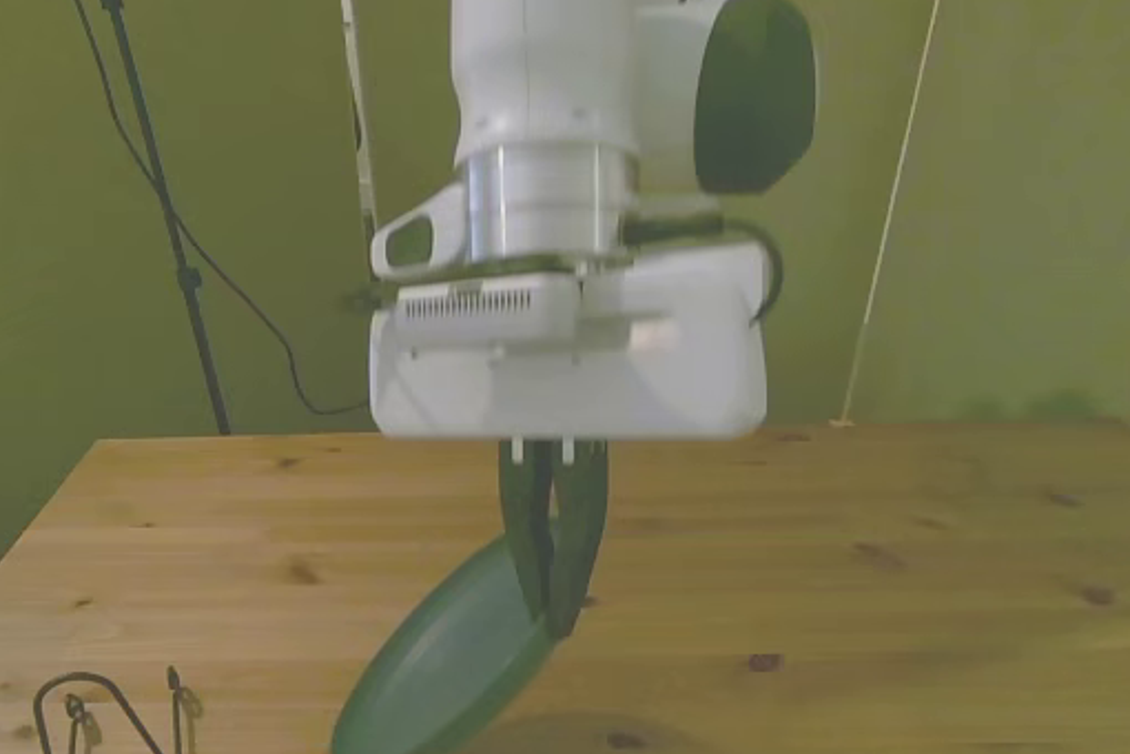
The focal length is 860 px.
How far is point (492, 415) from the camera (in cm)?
41.3
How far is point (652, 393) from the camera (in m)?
0.367
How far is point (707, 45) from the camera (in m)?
0.419
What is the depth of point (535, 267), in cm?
38.1
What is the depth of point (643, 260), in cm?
36.4
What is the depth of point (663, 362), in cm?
36.3
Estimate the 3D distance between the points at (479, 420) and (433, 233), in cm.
9.0
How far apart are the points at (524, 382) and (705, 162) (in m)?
0.158
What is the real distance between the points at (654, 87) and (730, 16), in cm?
4.7
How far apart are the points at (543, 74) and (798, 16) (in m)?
0.155
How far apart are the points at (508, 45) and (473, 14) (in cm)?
2.4
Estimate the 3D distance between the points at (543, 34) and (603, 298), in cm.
11.1
